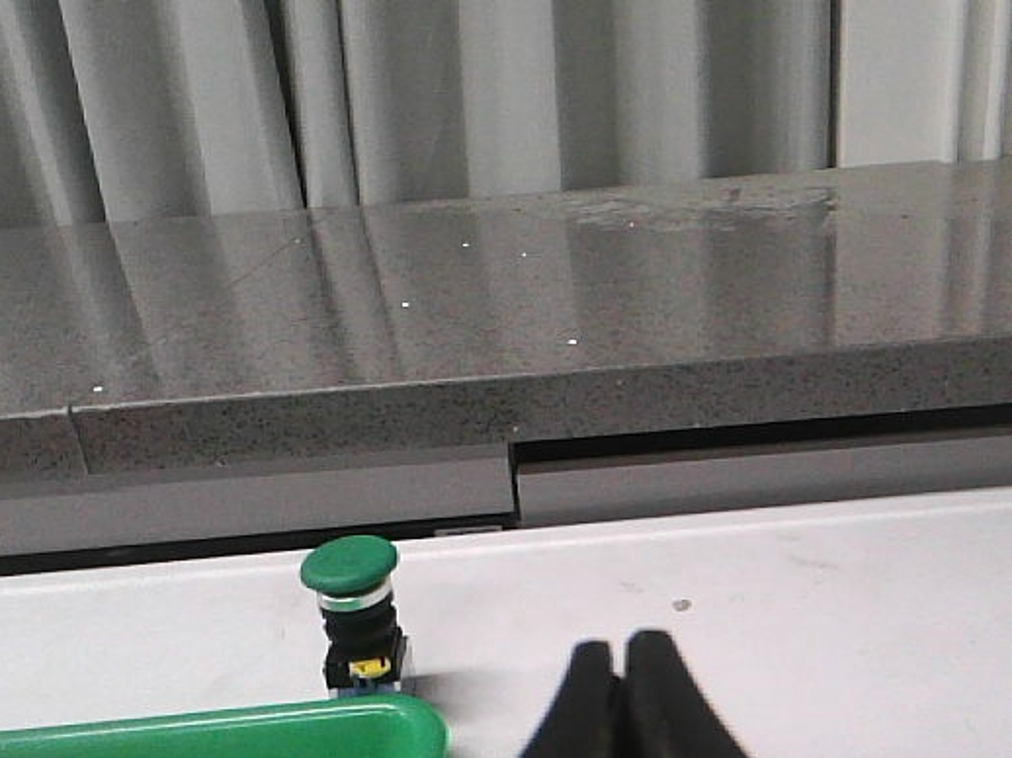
Can you tell whether the green button is broader than 1.7 centimetres?
yes
Could you estimate how far the green button is from the camera?
The scene depth at the green button is 38.4 centimetres.
